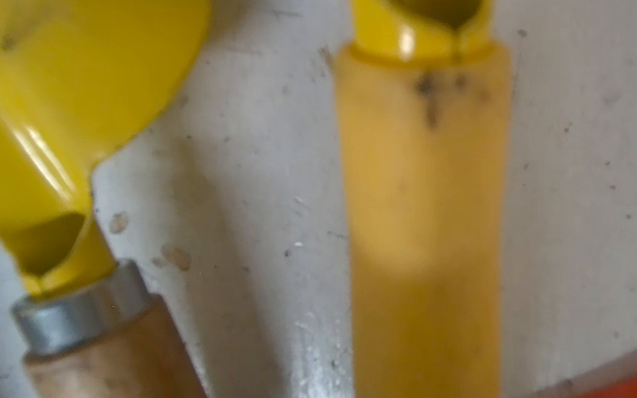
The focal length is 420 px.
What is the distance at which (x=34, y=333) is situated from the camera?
0.265ft

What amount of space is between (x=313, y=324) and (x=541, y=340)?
0.054 m

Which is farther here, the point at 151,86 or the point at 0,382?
the point at 0,382

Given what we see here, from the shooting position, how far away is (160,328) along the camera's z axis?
0.272ft

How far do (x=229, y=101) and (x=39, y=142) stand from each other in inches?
1.26

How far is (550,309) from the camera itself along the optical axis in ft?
0.285

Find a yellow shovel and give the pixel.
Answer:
[426,208]

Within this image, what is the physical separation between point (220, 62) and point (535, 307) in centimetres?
8.6

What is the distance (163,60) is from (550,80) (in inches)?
2.92

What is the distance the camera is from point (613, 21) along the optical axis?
0.076 m

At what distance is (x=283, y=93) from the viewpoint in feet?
0.306

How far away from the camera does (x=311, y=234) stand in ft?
0.318

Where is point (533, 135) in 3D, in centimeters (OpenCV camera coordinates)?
(4.7, -1.3, 8.3)

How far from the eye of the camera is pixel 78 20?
0.247 feet

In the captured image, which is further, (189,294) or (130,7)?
(189,294)

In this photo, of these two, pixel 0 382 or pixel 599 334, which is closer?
pixel 599 334

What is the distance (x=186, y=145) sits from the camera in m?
0.100

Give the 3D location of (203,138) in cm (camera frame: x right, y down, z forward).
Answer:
(-2.3, -1.2, 9.9)
